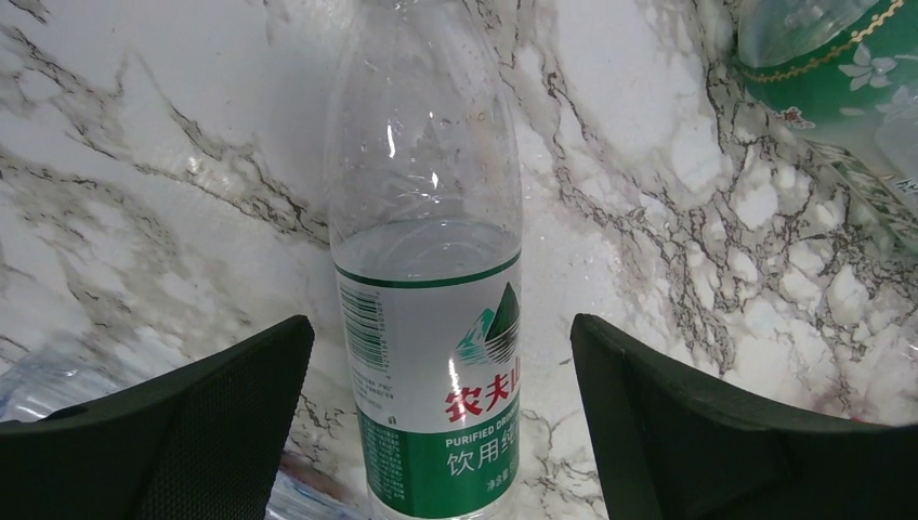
Operator: How far forward along the gripper's pointing direction does the bottle near [422, 167] sit relative to the gripper's fingertips, in millimetres?
Robot: The approach-axis offset between the TCP and the bottle near [422, 167] is 65 mm.
Operator: How far do I need to slide sideways to line up with the bottle near [422, 167], in millimetres?
Robot: The lateral shift required before the jaws line up with the bottle near [422, 167] is 8 mm to the left.
